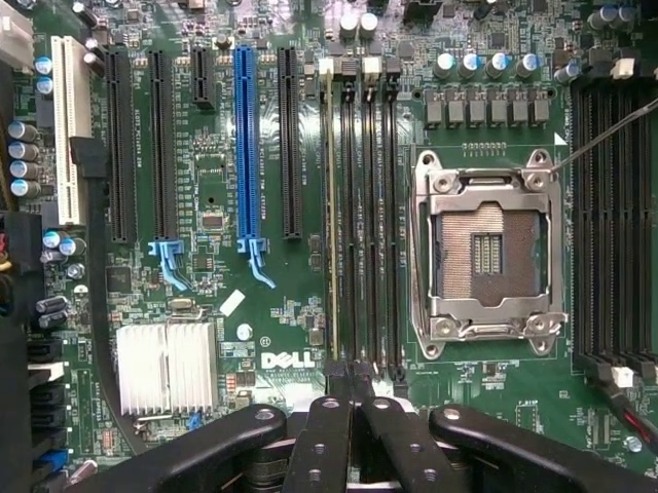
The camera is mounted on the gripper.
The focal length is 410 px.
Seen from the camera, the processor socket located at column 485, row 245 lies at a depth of 19.9 centimeters.
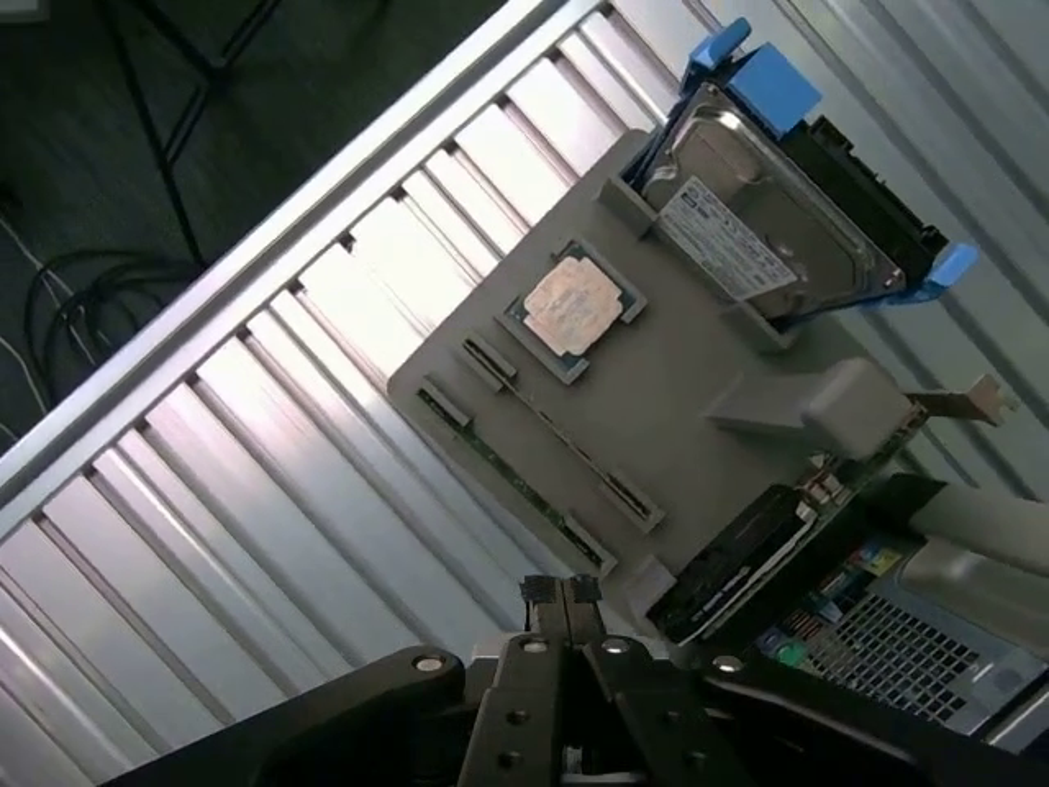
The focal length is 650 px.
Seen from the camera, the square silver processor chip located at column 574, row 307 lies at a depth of 34.6 centimeters.
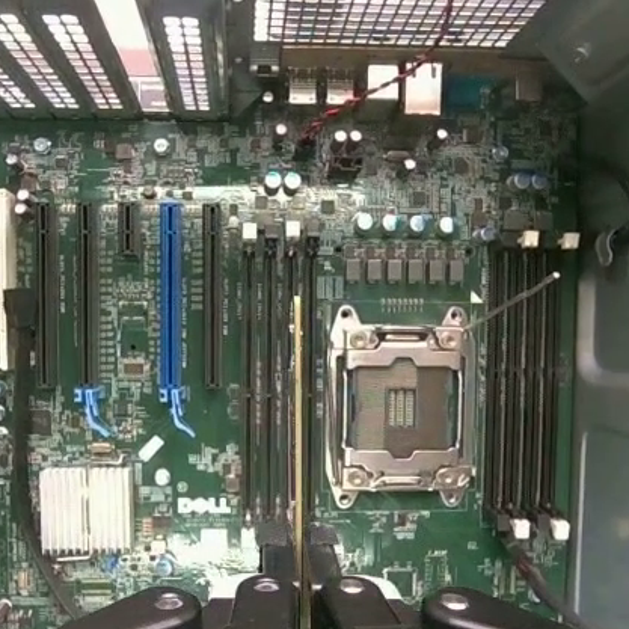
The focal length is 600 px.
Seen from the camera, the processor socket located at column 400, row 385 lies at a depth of 30.0 centimeters.
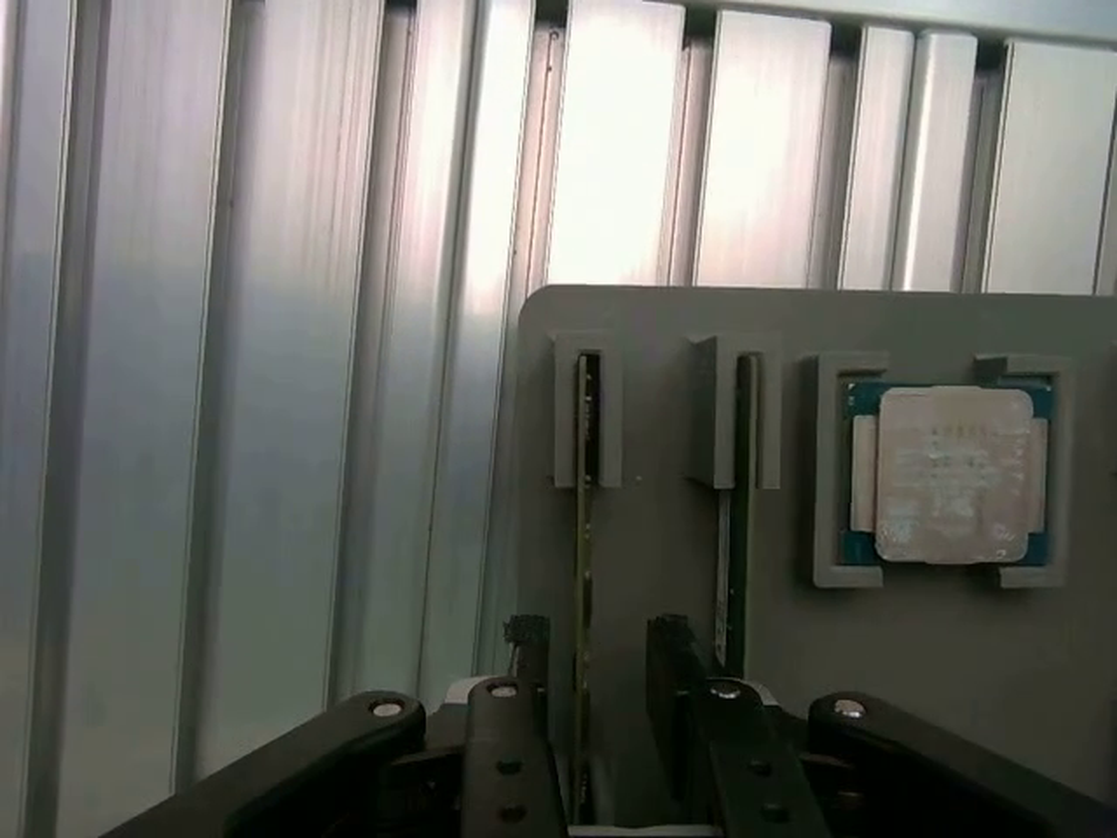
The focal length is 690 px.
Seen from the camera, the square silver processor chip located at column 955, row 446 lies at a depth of 16.5 centimeters.
